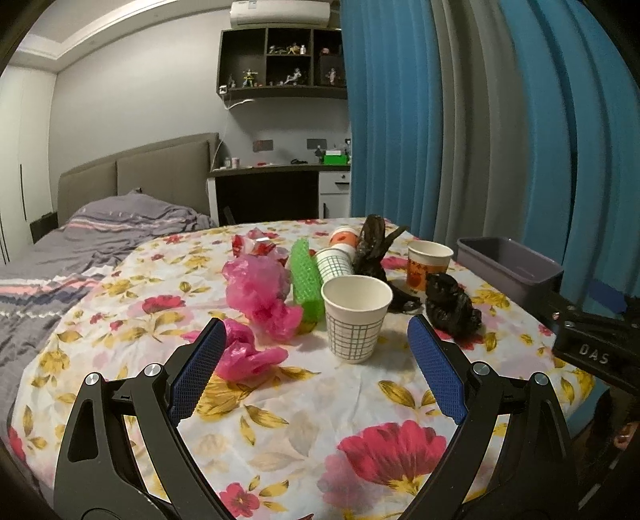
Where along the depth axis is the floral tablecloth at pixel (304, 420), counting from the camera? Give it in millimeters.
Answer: 178 mm
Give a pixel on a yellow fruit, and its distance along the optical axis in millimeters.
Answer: no yellow fruit in this image
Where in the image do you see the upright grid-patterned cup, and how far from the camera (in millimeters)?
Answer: (355, 316), 218 mm
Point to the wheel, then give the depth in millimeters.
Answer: not found
